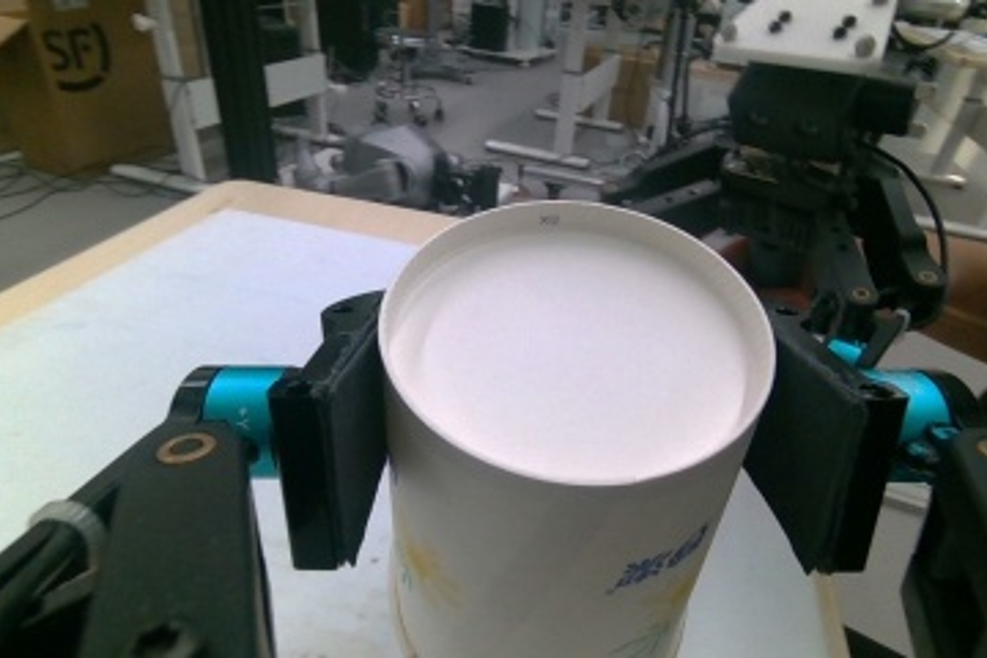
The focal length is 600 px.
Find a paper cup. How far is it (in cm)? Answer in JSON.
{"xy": [579, 349], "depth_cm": 9.1}
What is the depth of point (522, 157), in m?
2.72
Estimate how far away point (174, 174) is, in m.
2.18
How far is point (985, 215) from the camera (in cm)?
242.6
